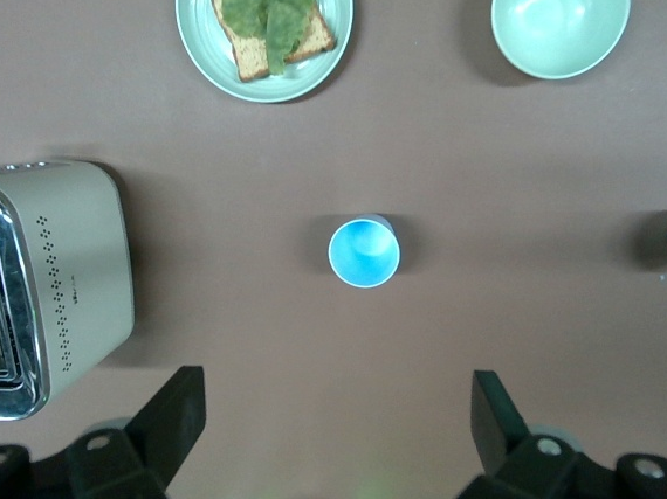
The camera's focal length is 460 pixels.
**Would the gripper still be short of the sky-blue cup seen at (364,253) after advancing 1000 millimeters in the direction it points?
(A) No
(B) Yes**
A

